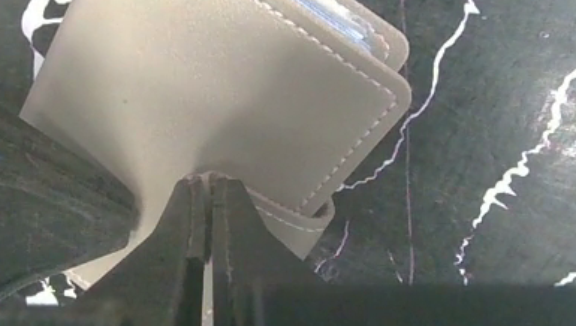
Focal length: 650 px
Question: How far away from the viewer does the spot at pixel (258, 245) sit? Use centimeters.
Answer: 10

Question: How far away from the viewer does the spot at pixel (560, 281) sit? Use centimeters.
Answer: 17

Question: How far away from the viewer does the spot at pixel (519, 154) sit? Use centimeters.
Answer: 16

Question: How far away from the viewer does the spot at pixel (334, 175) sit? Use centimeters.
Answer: 15

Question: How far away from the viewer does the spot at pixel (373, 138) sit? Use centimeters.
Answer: 14

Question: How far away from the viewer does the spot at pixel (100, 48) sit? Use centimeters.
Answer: 15

